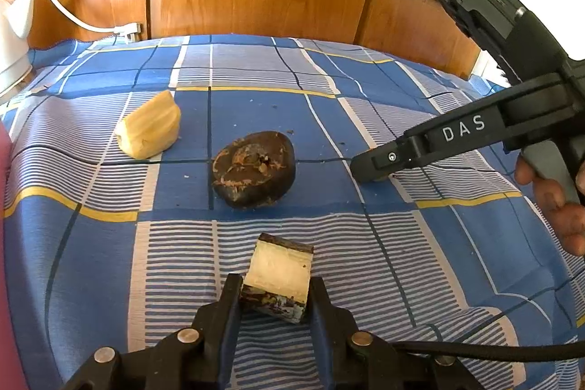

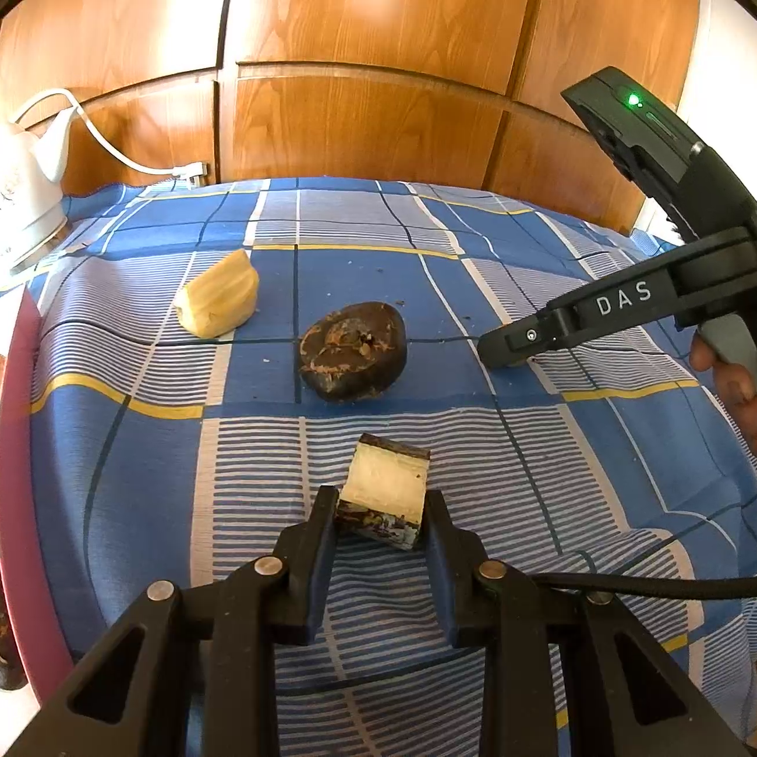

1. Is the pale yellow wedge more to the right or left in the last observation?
left
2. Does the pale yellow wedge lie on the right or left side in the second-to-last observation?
left
